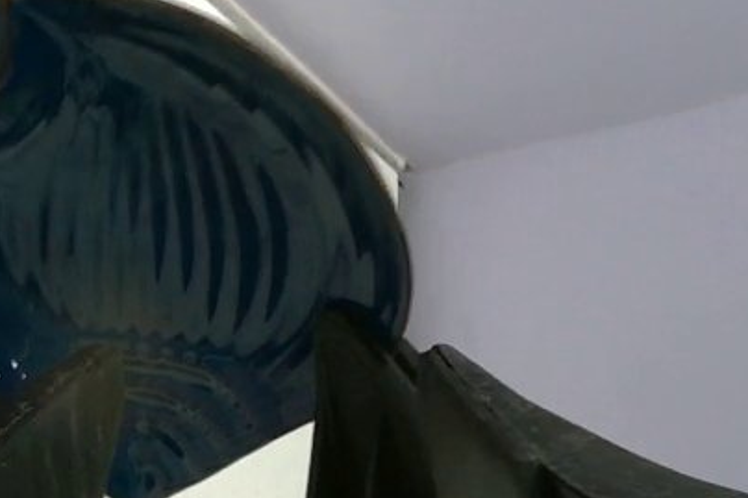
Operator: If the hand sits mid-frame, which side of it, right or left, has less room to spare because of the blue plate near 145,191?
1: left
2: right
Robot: 1
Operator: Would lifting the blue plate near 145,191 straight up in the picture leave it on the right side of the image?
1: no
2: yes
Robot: 1
